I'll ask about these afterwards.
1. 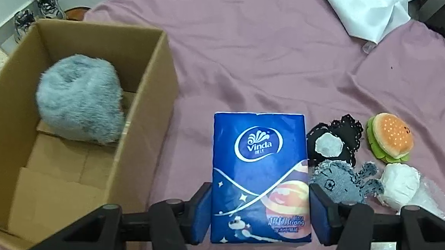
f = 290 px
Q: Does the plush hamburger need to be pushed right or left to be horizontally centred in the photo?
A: Left.
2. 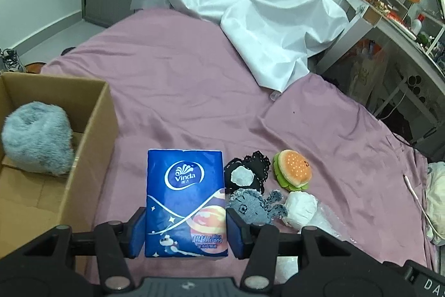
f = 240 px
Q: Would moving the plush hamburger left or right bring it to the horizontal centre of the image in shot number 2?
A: Left.
